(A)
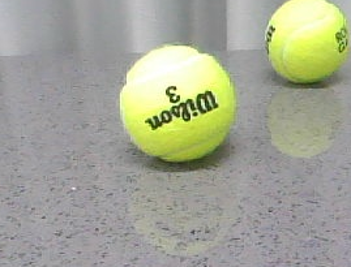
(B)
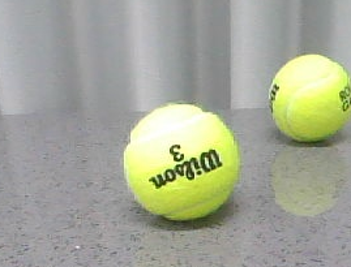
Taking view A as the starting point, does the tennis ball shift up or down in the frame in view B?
Down

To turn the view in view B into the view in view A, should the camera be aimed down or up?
Down

